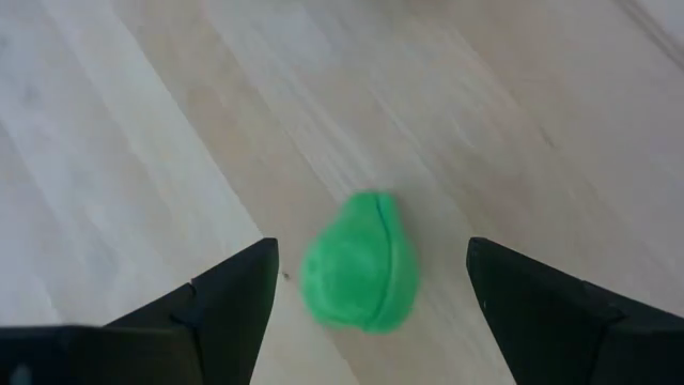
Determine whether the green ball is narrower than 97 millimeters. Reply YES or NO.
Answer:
YES
